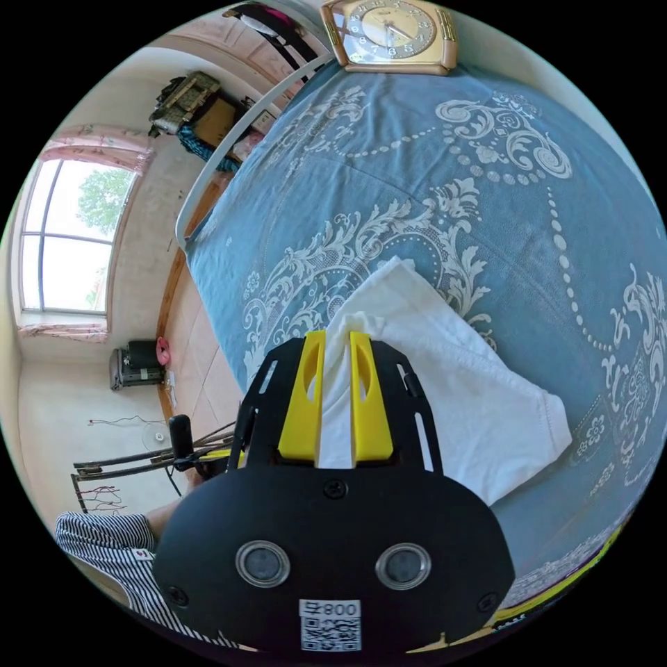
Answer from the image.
- depth order the point at (458,468) vs the point at (416,179) - farther: The point at (416,179).
- camera proximity the point at (233,226) vs the point at (259,322): The point at (259,322).
- straight-line distance the point at (259,322) to the point at (472,351): 370 mm.
- the point at (458,468) to the white short-sleeve located at (459,397) straight line: 96 mm.
- the white short-sleeve located at (459,397) range from camera: 189 mm.
- the point at (433,224) depth value: 215 mm.
- the point at (460,399) camera distance: 189 mm.
- lens-to-point at (472,351) distance: 185 mm.
